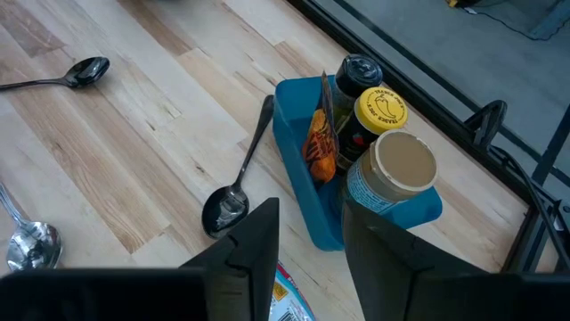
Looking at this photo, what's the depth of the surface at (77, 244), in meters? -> 0.262 m
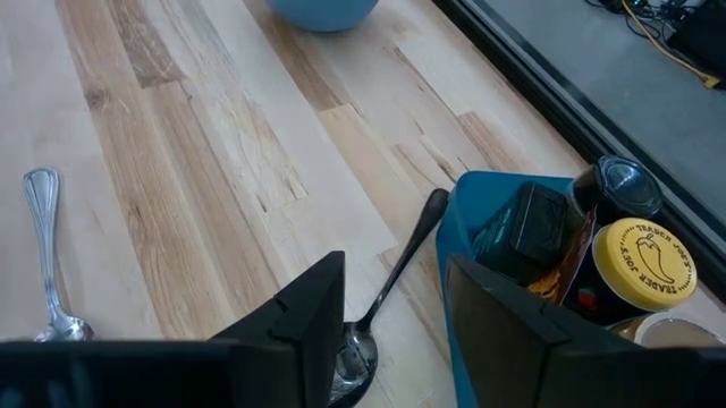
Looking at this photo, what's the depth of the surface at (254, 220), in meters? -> 0.286 m
